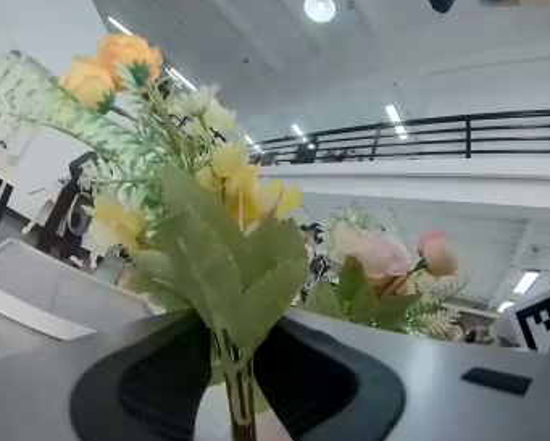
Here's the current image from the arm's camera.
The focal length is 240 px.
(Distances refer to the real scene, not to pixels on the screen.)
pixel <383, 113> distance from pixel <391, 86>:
0.5 m
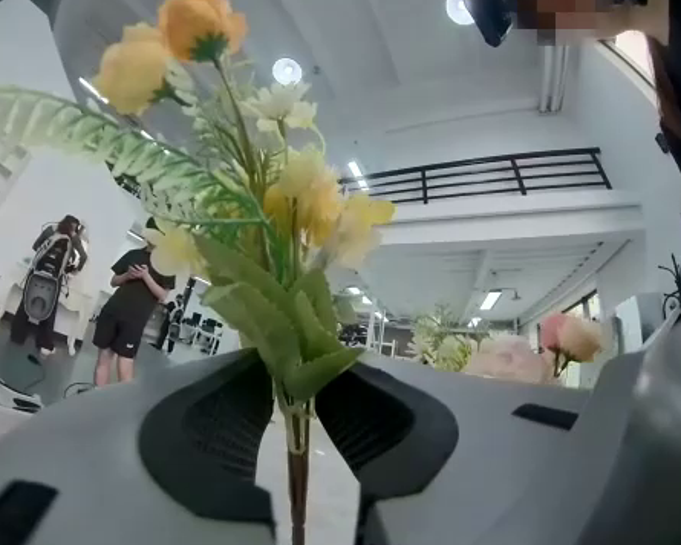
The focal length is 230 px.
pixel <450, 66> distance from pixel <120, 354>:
5.7 m
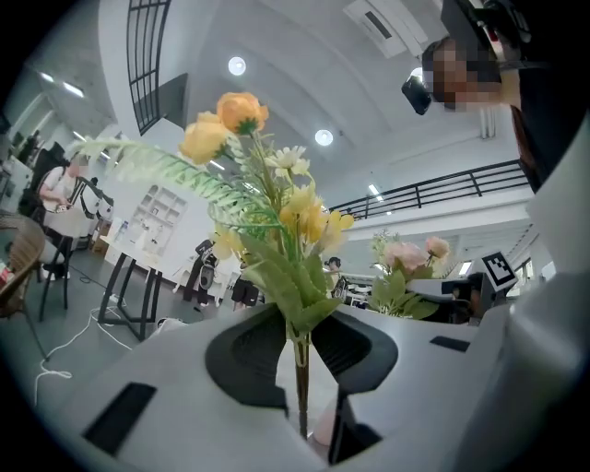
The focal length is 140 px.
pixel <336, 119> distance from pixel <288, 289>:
4.9 m
